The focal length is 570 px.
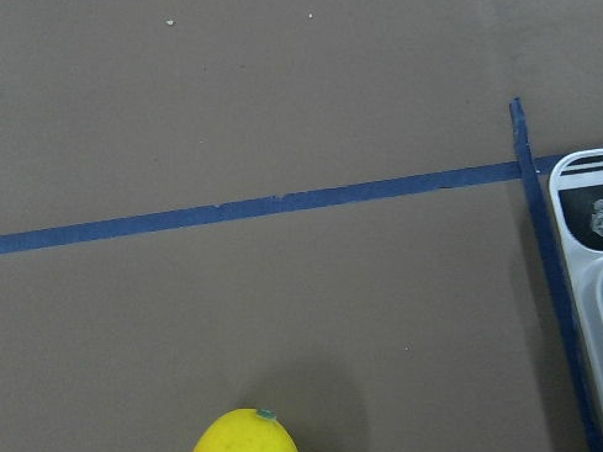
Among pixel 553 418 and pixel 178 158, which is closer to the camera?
pixel 553 418

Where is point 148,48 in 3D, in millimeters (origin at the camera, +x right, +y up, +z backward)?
(-86, 100, -324)

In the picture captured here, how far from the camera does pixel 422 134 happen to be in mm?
309

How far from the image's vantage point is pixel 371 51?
1.048 feet

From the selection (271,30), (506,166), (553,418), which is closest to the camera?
(553,418)

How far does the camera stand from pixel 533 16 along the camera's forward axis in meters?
0.32

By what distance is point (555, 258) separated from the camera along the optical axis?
0.29 meters

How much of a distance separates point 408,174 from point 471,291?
0.228 feet

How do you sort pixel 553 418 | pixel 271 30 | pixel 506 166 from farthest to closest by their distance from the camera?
pixel 271 30
pixel 506 166
pixel 553 418

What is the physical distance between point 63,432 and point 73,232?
102 millimetres

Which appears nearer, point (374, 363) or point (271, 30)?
point (374, 363)

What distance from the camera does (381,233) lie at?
11.78 inches

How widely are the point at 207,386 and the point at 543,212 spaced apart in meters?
0.20

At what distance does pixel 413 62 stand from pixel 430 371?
167 millimetres

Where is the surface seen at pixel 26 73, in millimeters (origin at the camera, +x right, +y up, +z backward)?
(-154, 86, -324)

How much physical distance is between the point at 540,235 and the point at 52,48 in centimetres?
28.7

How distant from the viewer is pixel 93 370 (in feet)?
0.96

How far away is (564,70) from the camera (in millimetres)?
314

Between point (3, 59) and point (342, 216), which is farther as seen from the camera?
point (3, 59)

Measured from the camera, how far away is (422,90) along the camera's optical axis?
0.31m

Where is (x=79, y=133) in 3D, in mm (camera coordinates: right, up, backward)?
(-122, 51, -317)

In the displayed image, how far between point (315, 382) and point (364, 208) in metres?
0.09

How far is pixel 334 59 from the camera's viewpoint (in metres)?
0.32
